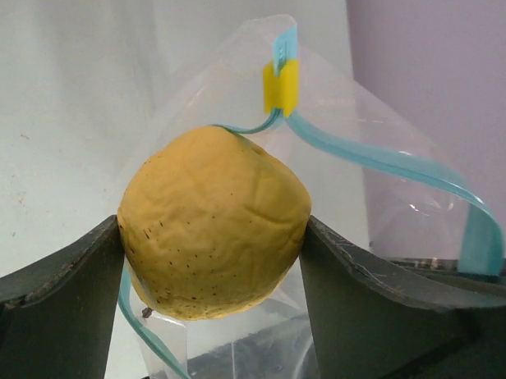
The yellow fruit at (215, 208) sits 4 cm from the gripper's fingertips.
